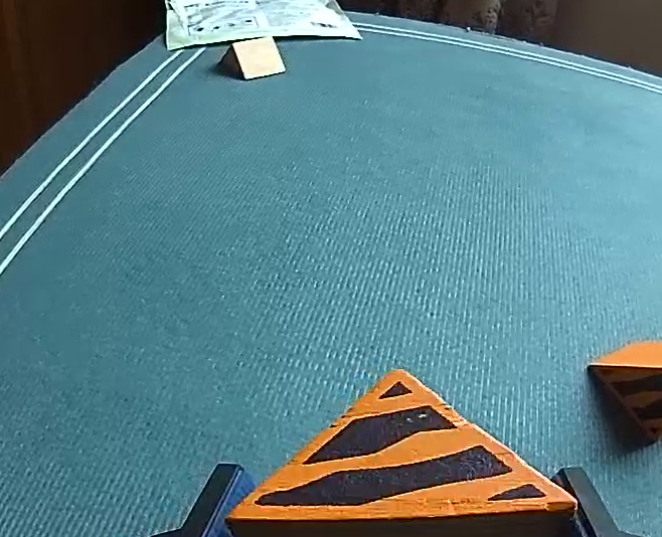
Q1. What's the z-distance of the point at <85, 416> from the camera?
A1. Its depth is about 0.186 m.

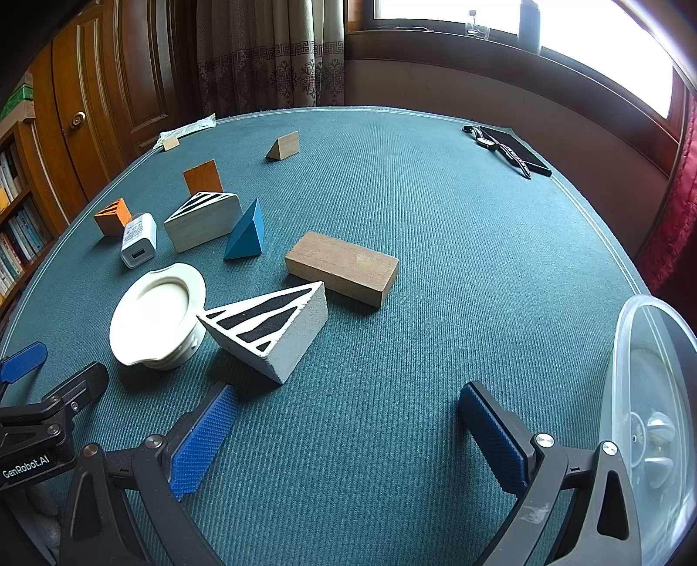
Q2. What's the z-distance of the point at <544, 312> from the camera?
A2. Its depth is about 0.137 m.

